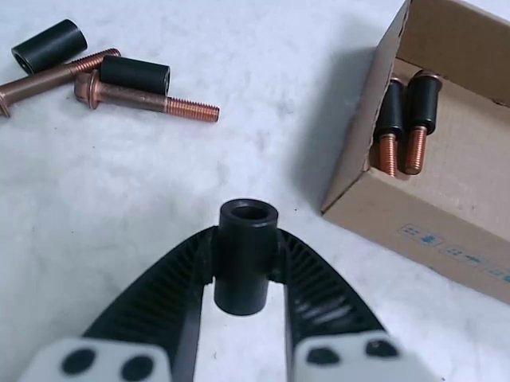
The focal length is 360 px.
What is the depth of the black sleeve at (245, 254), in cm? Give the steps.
Real size: about 4.1 cm
Edges: (241, 315), (250, 199)
Size in the image = sqrt((250 - 241)^2 + (315 - 199)^2) = 116 px
Distance = focal length * real size / size in the image = 360 * 4.1 / 116 = 12.7 cm
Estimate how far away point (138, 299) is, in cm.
9.2
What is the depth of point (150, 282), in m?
0.099
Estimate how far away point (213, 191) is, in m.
0.186
